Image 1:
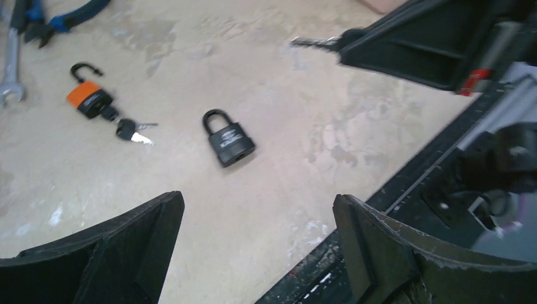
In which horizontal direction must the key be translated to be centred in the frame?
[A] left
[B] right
B
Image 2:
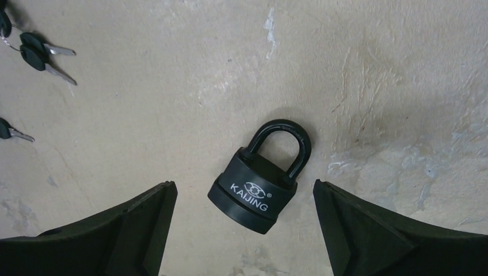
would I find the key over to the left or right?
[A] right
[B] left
B
